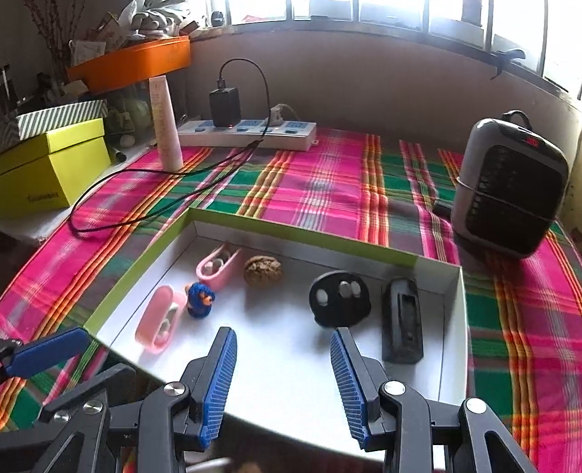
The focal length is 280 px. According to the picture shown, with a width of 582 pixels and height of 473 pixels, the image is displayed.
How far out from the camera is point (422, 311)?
196mm

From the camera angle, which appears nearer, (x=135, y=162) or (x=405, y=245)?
(x=405, y=245)

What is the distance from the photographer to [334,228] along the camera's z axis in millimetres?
274

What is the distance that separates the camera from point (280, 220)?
284mm

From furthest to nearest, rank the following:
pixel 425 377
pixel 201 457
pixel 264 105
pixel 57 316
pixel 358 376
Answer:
1. pixel 264 105
2. pixel 57 316
3. pixel 425 377
4. pixel 201 457
5. pixel 358 376

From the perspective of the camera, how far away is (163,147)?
35.8 cm

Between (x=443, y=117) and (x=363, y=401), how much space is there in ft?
1.889

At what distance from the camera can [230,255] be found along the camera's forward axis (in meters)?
0.238

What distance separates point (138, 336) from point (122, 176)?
0.331 meters

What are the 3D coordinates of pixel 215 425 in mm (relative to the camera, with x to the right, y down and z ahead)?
(-23, 57, 70)

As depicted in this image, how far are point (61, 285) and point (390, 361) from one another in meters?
0.316

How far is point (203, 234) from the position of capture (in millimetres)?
263

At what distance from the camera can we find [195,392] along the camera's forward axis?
7.1 cm

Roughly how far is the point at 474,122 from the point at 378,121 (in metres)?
0.209

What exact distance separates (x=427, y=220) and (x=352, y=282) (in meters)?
0.147

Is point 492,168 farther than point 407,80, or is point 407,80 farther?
point 407,80

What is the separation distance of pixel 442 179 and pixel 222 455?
1.366 ft

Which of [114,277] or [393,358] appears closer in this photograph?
[393,358]

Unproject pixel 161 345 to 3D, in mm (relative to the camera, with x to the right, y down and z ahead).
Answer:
(-88, 73, 167)

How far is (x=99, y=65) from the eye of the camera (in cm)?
38.6

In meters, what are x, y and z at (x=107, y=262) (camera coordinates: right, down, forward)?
(-0.189, 0.022, 0.246)

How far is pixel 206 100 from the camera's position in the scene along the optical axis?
1.953 ft

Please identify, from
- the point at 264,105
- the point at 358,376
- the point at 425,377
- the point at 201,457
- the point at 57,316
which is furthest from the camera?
the point at 264,105
